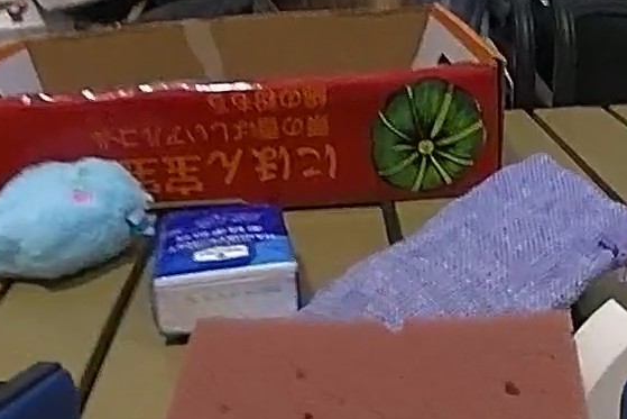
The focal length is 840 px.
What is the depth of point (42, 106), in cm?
40.1
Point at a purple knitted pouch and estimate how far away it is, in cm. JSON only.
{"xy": [486, 253], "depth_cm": 27.7}
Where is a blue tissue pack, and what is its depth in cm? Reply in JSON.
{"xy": [228, 264], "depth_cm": 29.4}
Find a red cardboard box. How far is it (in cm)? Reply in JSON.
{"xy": [194, 140], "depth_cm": 41.2}
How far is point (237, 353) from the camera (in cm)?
20.5
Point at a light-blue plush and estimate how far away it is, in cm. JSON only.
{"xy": [60, 225], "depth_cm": 34.4}
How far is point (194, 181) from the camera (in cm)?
42.0
